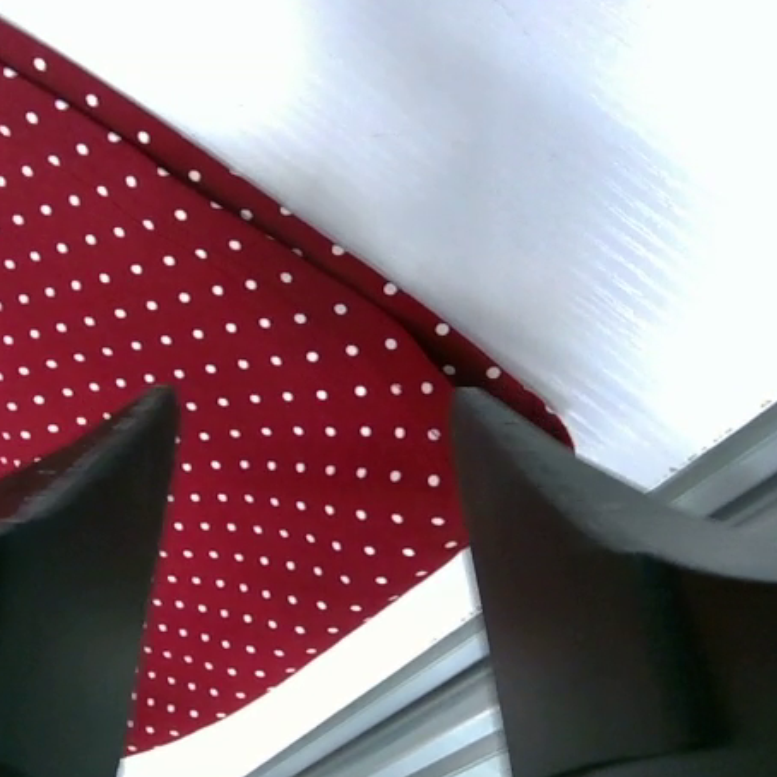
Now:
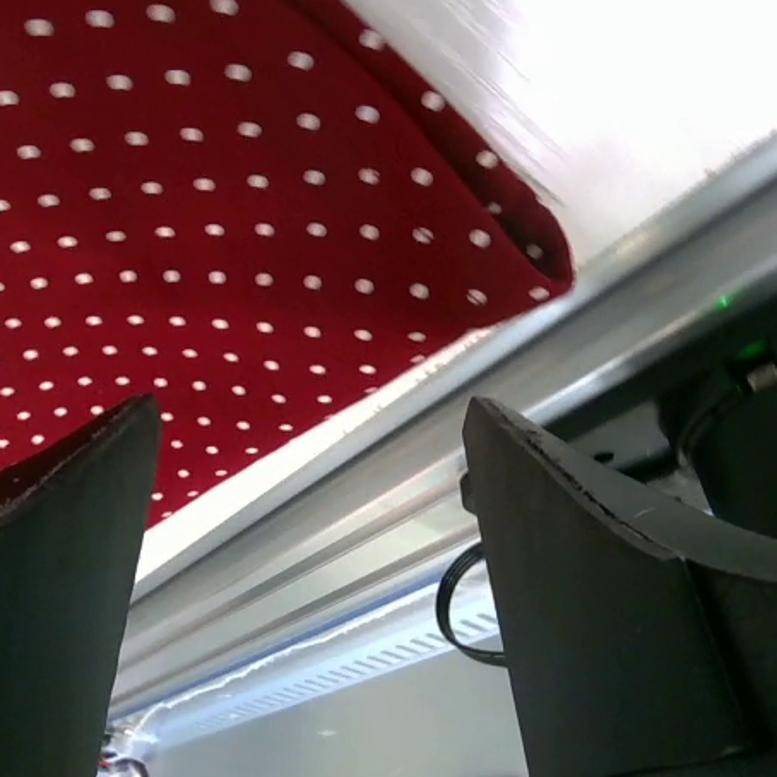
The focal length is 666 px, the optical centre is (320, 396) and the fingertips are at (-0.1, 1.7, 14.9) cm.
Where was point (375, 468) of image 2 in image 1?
[453, 701]
